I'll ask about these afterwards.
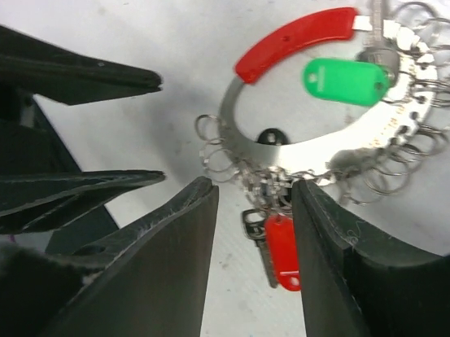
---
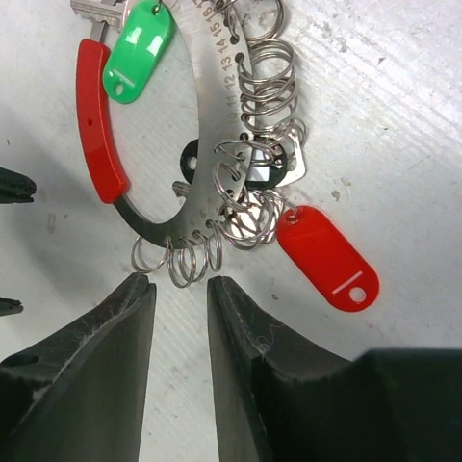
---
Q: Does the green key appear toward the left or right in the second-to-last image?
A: right
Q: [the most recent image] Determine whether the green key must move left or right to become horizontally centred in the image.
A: right
